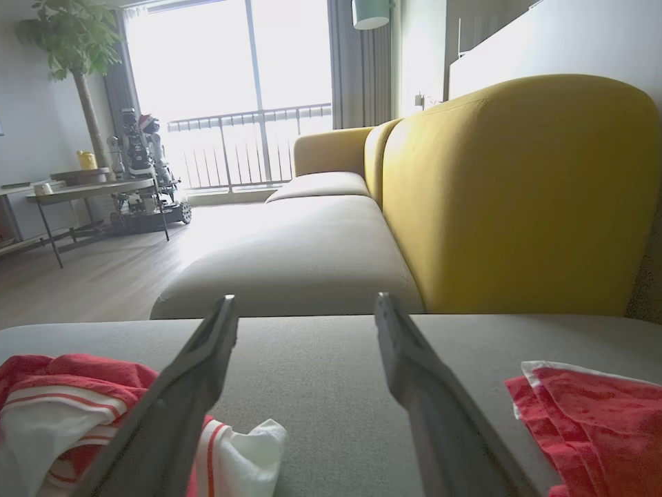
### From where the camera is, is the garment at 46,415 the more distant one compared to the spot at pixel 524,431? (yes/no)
no

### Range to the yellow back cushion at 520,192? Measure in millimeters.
541 mm

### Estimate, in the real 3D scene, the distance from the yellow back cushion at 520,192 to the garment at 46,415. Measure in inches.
24.5 in

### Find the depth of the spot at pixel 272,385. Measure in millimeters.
331 mm

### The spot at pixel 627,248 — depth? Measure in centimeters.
54.5 cm

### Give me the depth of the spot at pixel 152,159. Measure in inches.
112.7 in

